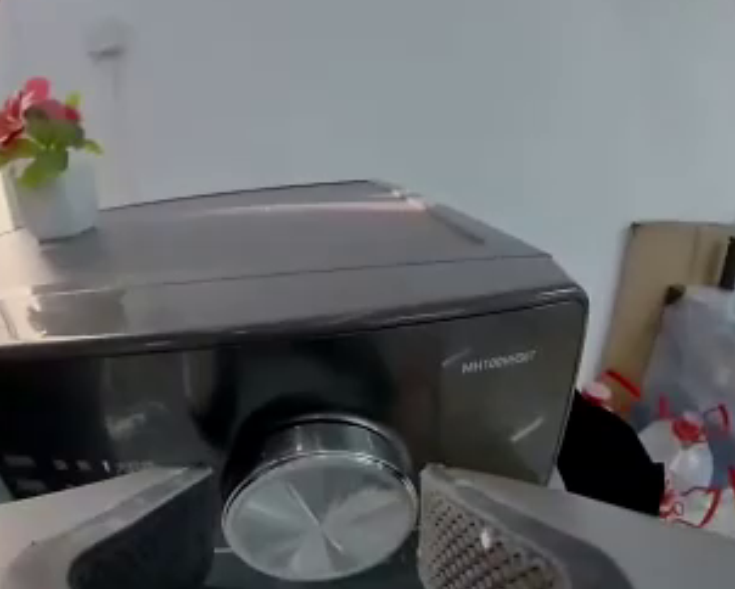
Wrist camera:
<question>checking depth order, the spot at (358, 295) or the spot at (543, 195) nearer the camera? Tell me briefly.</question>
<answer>Should be the spot at (358, 295).</answer>
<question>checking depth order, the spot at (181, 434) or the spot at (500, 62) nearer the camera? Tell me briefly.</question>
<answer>Should be the spot at (181, 434).</answer>
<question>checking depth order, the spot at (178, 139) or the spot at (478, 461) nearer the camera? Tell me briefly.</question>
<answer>Should be the spot at (478, 461).</answer>
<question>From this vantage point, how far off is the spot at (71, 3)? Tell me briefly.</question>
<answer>Close to 55.1 cm.</answer>
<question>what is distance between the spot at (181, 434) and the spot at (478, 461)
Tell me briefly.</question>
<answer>I'd say 11.1 cm.</answer>
